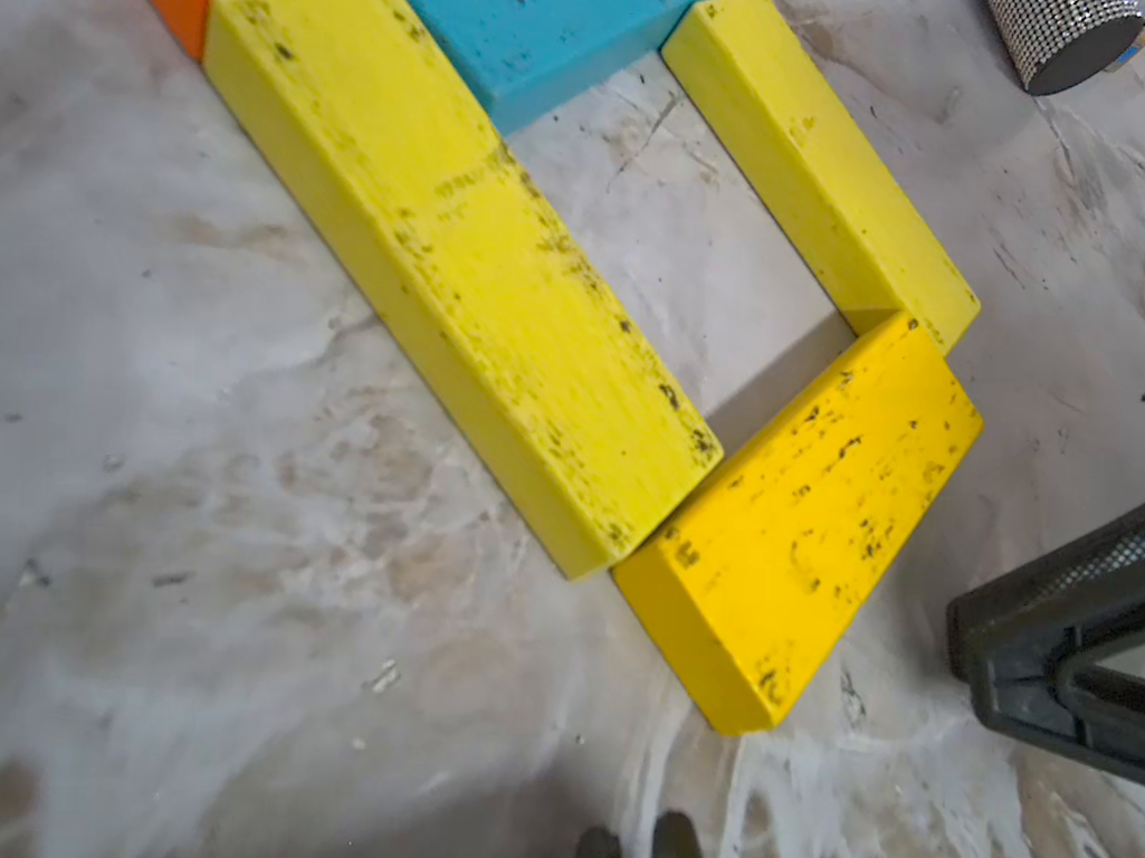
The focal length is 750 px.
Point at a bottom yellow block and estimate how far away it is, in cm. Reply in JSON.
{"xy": [751, 578], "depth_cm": 11.2}
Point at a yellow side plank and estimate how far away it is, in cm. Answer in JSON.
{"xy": [326, 66], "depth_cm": 10.4}
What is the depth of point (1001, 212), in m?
0.239
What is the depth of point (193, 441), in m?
0.092
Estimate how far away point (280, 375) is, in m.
0.100
